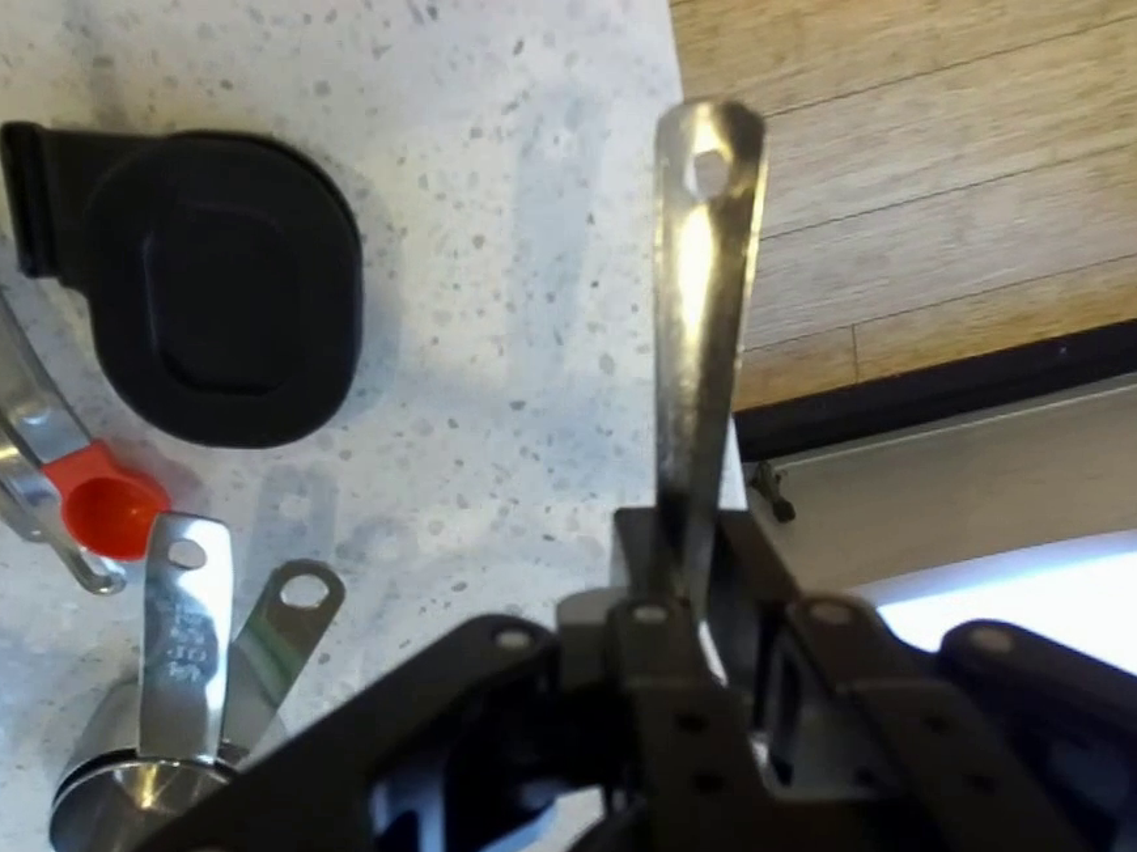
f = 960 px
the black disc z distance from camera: 0.188 m
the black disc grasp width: 0.058 m
